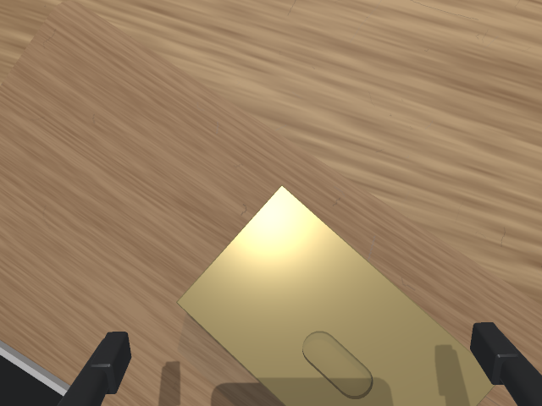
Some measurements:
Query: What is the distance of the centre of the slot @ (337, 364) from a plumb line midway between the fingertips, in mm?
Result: 24 mm.
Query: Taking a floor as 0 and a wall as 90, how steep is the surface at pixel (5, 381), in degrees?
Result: 0 deg.
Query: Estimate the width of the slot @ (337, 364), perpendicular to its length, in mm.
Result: 14 mm.
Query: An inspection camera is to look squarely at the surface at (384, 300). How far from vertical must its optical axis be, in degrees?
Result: 0 deg.
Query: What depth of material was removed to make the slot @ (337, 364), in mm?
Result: 4 mm.
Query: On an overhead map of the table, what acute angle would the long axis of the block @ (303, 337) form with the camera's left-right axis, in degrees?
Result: 42 deg.
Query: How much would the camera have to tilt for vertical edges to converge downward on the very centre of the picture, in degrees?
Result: 5 deg.
